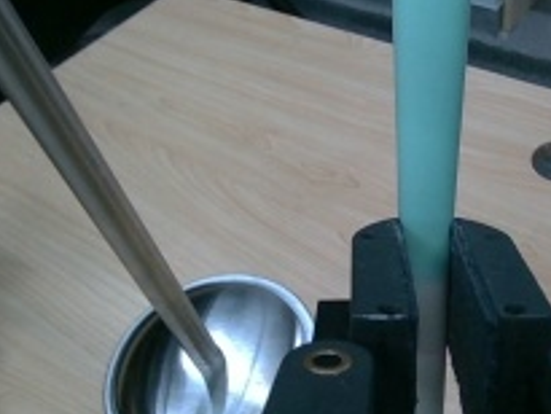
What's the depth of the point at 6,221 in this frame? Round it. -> 56cm.
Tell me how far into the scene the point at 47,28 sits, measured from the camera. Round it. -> 168cm.
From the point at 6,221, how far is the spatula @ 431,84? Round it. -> 54cm.
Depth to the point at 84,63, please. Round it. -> 71cm.
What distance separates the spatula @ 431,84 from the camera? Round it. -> 8cm.
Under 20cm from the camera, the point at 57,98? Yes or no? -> No.
